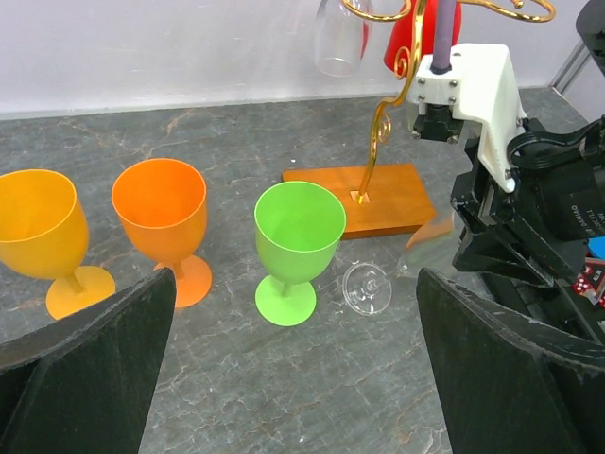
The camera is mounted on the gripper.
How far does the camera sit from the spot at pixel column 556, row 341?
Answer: About 8.2 cm.
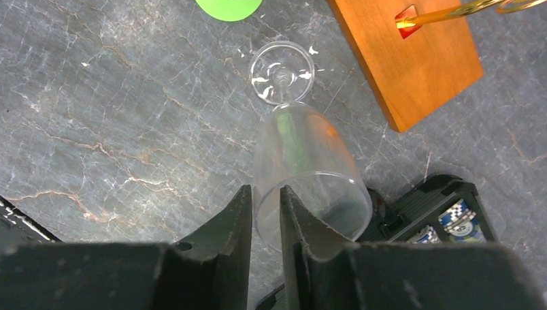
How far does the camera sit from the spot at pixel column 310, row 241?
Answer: About 7.8 cm.
